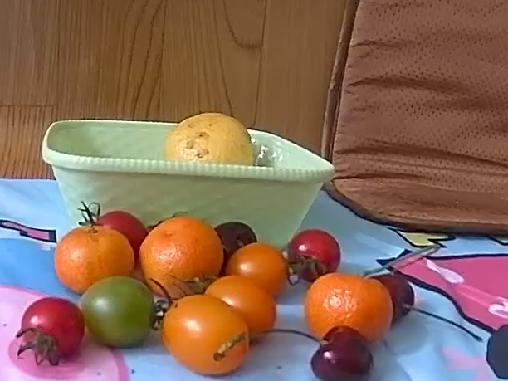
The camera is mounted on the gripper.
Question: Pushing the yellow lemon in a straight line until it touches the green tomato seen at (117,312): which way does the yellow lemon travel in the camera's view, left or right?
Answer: left

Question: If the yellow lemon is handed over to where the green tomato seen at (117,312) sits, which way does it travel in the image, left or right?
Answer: left

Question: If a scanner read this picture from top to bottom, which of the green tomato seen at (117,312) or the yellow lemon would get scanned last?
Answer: the green tomato

